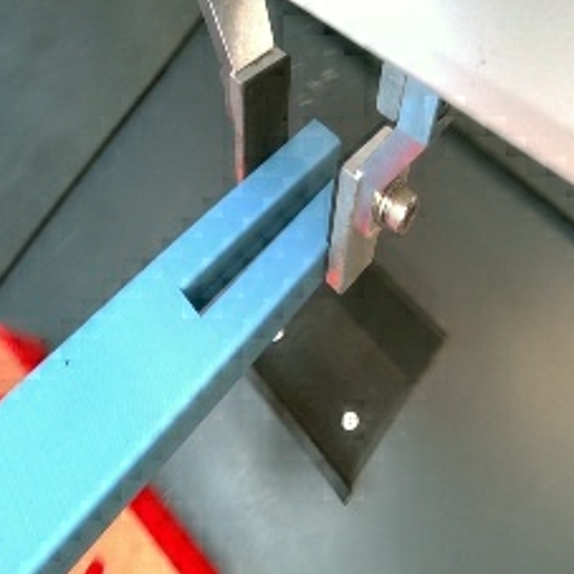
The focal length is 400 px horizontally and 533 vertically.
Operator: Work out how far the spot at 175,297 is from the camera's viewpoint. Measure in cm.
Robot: 13.1 centimeters
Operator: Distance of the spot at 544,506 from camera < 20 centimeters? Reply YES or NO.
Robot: NO
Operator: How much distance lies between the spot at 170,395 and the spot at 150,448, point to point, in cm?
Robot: 1.3 centimeters
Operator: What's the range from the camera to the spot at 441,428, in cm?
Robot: 28.8 centimeters
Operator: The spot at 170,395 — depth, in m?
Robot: 0.117 meters
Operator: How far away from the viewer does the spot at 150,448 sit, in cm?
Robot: 11.0 centimeters
